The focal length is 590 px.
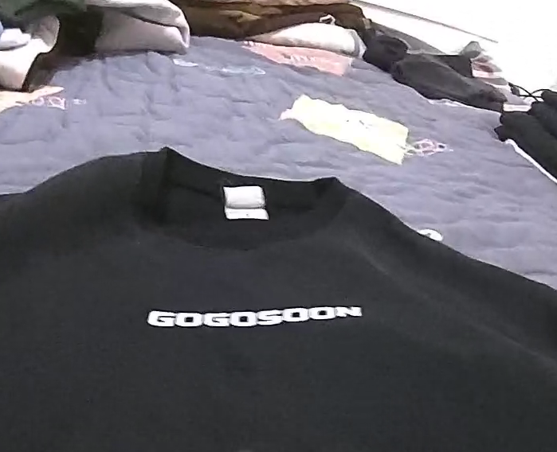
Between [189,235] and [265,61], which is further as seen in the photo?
[265,61]

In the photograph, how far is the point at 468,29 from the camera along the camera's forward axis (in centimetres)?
177.9

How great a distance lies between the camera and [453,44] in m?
1.78

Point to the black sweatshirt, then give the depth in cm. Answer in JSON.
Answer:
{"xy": [252, 367], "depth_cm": 32.5}

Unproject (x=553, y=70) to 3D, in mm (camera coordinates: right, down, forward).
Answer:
(929, -577, 1889)

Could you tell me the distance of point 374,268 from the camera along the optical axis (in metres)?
0.43

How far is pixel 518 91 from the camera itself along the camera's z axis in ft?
6.09

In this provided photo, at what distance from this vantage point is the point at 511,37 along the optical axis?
5.964 feet

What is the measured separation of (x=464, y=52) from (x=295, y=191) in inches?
55.09

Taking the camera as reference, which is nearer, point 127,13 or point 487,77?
point 127,13

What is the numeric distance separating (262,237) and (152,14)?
726 millimetres

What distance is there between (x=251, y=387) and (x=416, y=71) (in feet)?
3.81

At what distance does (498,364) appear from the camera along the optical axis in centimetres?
32.9

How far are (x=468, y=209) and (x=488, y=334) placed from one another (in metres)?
0.32

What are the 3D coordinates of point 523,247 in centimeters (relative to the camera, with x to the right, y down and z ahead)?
(25.6, 1.8, 59.2)

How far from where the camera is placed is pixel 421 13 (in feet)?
5.67

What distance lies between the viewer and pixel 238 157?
661 millimetres

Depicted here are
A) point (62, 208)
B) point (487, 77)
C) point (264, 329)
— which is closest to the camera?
point (264, 329)
